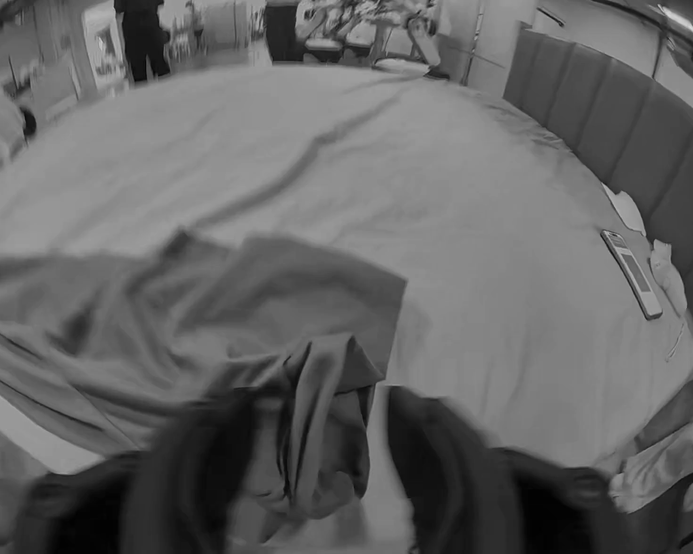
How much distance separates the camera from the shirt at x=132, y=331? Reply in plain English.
Looks like 17.2 cm.
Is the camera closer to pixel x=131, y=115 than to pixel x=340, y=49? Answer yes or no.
yes
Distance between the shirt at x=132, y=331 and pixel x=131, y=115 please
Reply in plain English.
Roughly 60.0 cm in a straight line.
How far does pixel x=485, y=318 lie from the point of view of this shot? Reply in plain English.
18.9 cm from the camera.
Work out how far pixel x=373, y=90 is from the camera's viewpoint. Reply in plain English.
Approximately 54.6 cm.
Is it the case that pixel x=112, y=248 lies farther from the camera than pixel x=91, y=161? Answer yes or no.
no
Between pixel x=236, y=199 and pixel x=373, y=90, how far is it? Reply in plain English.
roughly 51.5 cm
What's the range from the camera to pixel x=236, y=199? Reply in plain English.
About 23.5 cm.
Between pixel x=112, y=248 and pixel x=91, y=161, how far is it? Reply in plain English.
Estimated: 28.6 cm.
